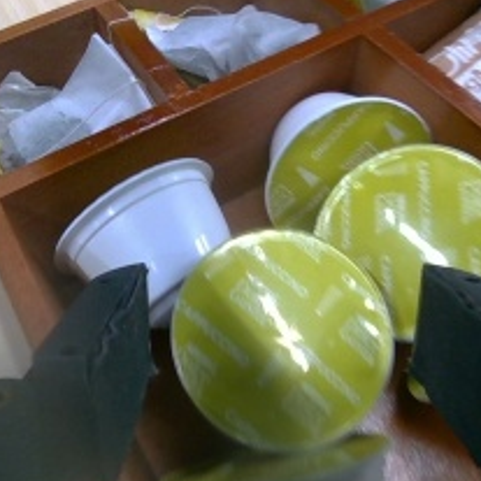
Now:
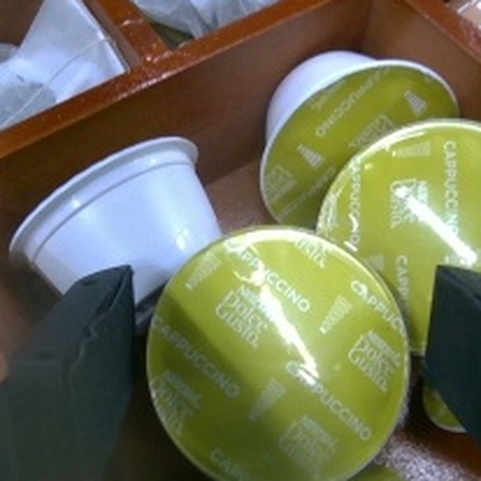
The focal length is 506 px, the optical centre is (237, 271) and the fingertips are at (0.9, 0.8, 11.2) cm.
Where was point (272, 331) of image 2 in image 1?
[276, 312]
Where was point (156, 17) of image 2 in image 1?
[179, 64]
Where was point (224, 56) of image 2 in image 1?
[235, 95]
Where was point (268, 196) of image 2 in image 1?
[272, 210]
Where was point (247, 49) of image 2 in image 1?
[255, 90]
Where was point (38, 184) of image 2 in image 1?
[80, 196]
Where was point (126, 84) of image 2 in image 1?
[155, 116]
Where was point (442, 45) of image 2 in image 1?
[416, 86]
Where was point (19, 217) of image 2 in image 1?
[64, 223]
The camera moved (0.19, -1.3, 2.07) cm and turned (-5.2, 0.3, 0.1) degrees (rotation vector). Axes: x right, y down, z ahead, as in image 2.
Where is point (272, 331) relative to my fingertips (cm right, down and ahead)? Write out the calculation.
Match in image 1: (276, 312)
Lens distortion: small
Corrected for the turn = (276, 312) rotated by (5.2, -0.3, -0.1) degrees = (273, 266)
Parallax in y = 266 - 331 = -65 px
Pixels from centre = 266 - 271 = -5 px
Depth = (focal length * move down - pixels from centre * move ahead) / parallax = (506 * (-1.3) - (-5) * 2.07) / (-65) = (-657.8 - (-10.35)) / (-65) = -647.45 / (-65) = 10.0 cm
Right of the camera = (x - centre x) * depth / focal length = (272 - 237) * 10.0 / 506 = 0.7 cm
Down from the camera = (y - centre y) * depth / focal length = (331 - 271) * 10.0 / 506 = 1.2 cm
From the fingertips = (right, down, depth) - fingertips = (0.7, 1.2, 10.0) - (0.9, 0.8, 11.2) = (-0.2, 0.4, -1.2) cm
Is that point where the fingertips would close? yes
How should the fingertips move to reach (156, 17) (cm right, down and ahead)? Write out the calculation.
Match in image 1: (179, 64)
Lens distortion: small
Corrected for the turn = (179, 64) rotated by (5.2, -0.3, -0.1) degrees = (173, 8)
Parallax in x = 173 - 156 = 17 px
Pixels from centre = 173 - 237 = -64 px
Depth = (focal length * move right - pixels from centre * move ahead) / parallax = (506 * 0.19 - (-64) * 2.07) / 17 = (96.14 - (-132.48)) / 17 = 228.62 / 17 = 13.4 cm
Right of the camera = (x - centre x) * depth / focal length = (156 - 237) * 13.4 / 506 = -2.1 cm
Down from the camera = (y - centre y) * depth / focal length = (17 - 271) * 13.4 / 506 = -6.7 cm
From the fingertips = (right, down, depth) - fingertips = (-2.1, -6.7, 13.4) - (0.9, 0.8, 11.2) = (-3.0, -7.5, 2.2) cm
Is that point where the fingertips would close? no
